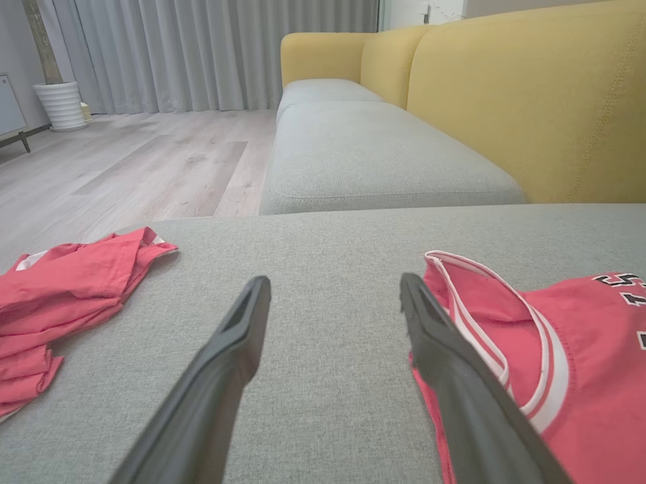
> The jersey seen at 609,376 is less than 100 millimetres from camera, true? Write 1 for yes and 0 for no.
0
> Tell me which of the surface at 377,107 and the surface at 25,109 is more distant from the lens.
the surface at 25,109
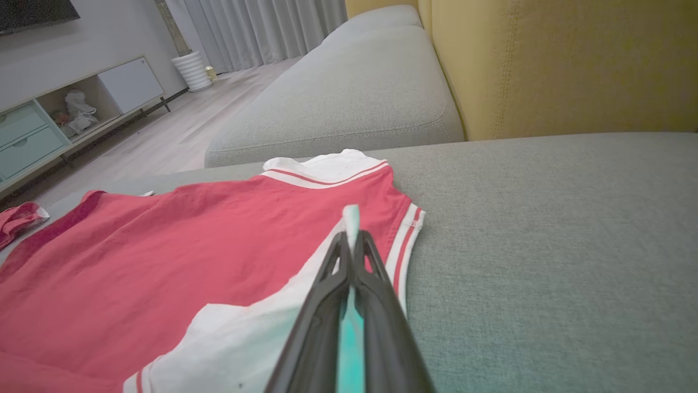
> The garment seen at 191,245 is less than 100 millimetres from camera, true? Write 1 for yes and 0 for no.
0
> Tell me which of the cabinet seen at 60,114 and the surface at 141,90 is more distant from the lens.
the surface at 141,90
